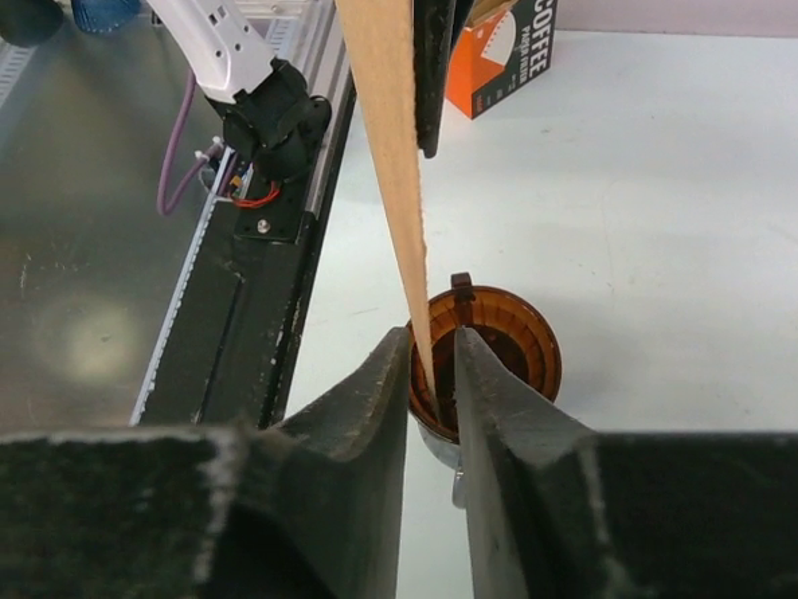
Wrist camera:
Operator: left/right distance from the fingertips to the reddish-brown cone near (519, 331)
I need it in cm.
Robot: 5.8 cm right
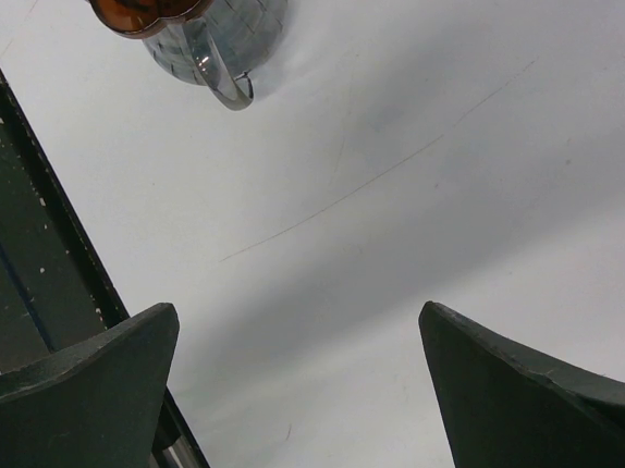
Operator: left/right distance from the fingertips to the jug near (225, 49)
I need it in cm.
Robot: 4.5 cm left
